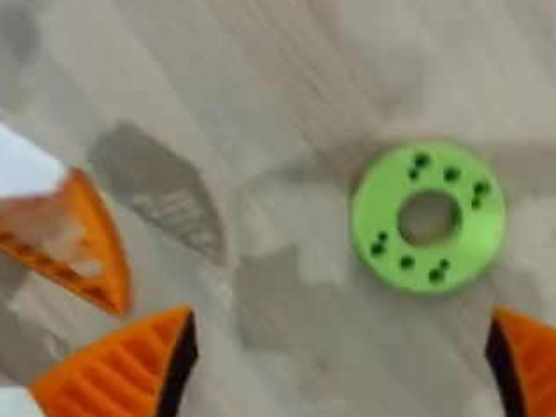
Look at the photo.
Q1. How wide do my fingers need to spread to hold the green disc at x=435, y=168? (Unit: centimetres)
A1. 8.7

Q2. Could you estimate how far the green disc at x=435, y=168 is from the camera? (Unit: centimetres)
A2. 36.6

